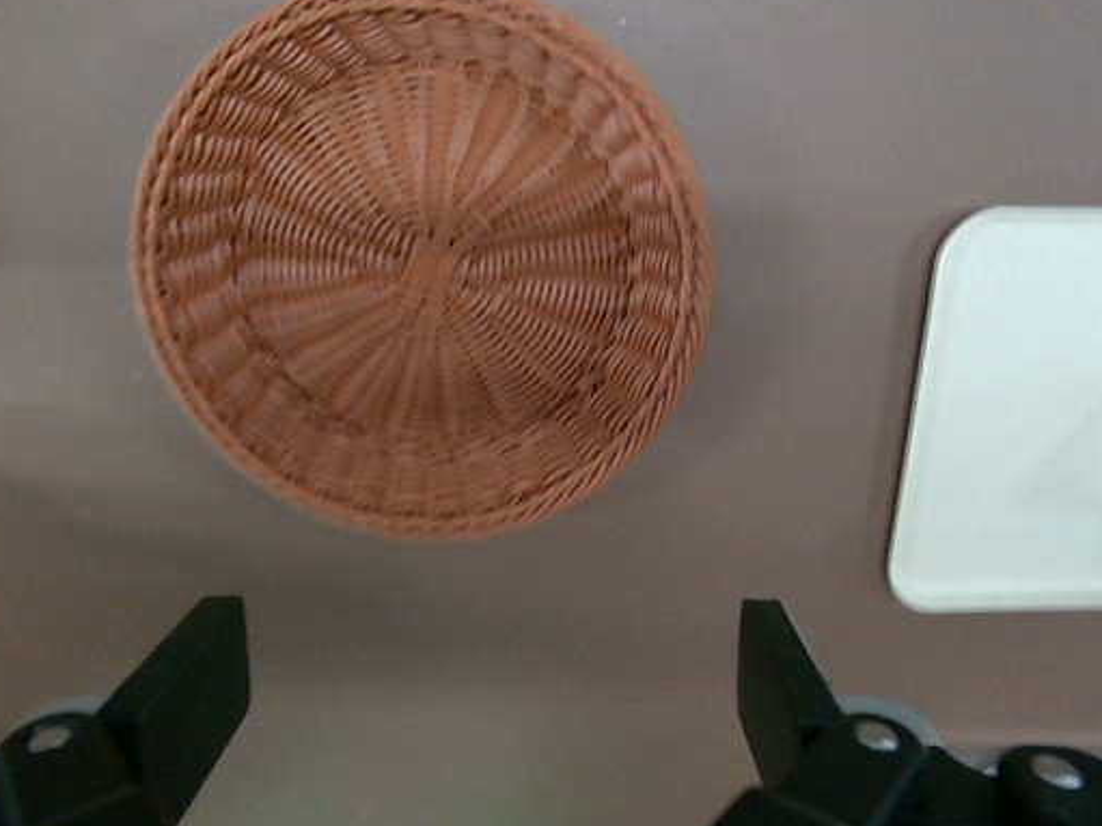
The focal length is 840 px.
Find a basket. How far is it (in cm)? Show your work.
Position in the image: (421, 253)
Edges: (130, 256), (712, 256)
Span in pixels = 712 − 130 = 582 px
Real span ≈ 29.2 cm
Distance = focal length × real span / span in pixels = 840 × 29.2 / 582 = 42.1 cm
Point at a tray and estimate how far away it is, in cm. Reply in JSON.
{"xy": [1031, 419], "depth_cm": 52.1}
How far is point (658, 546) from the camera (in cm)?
54.1
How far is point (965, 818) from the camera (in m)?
0.097
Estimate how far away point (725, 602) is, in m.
0.557
